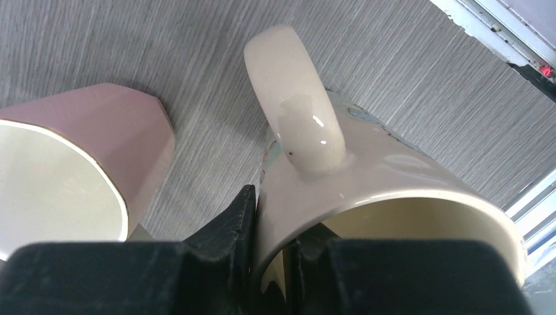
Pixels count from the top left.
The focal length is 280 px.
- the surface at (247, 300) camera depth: 8.5 centimetres
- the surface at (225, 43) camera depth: 20.2 centimetres
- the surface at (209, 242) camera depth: 7.9 centimetres
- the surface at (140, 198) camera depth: 14.4 centimetres
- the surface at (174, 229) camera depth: 27.3 centimetres
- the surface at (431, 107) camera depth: 22.6 centimetres
